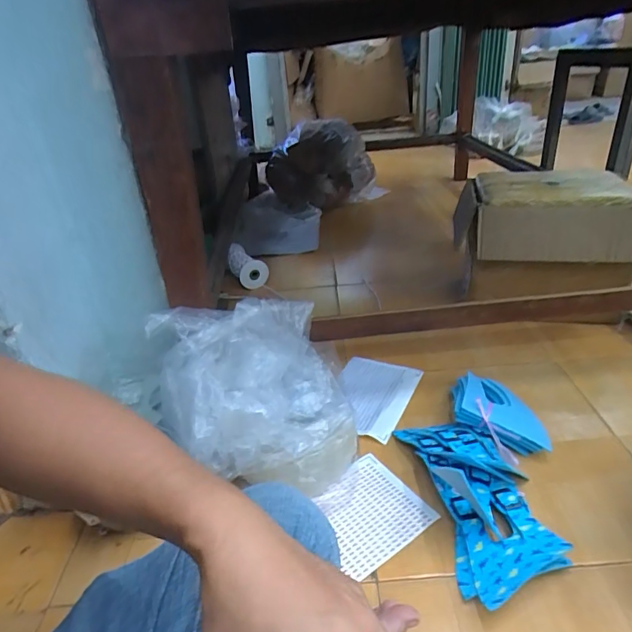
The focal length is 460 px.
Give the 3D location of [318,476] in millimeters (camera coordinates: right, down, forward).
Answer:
(4, 229, 658)

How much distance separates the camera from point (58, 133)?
60.4 cm

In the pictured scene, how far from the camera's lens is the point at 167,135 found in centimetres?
57.0

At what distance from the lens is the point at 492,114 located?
2187 millimetres

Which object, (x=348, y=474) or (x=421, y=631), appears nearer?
(x=421, y=631)

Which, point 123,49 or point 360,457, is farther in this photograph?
point 360,457

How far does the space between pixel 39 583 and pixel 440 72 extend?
2.464 m

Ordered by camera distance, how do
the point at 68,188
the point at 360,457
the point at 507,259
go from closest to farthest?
the point at 68,188 < the point at 360,457 < the point at 507,259

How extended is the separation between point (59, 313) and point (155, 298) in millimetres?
134

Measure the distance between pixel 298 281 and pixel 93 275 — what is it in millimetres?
714

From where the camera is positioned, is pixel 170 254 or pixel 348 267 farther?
pixel 348 267

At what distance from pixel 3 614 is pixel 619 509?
791 mm

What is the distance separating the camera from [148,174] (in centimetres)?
62.9

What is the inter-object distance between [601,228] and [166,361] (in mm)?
811

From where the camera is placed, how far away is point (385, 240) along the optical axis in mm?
1504

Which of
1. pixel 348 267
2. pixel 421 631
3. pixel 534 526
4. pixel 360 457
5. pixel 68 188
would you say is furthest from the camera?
pixel 348 267

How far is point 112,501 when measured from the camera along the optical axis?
262 mm

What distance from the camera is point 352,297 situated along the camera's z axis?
1.334 meters

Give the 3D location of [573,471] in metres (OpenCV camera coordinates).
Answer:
(0.375, 0.227, 0.672)

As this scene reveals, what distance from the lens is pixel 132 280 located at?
703 mm

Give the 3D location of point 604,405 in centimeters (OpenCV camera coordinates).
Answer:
(49.7, 15.4, 79.5)

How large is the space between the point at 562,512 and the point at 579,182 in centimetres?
64.3

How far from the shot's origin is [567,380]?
85.6 cm
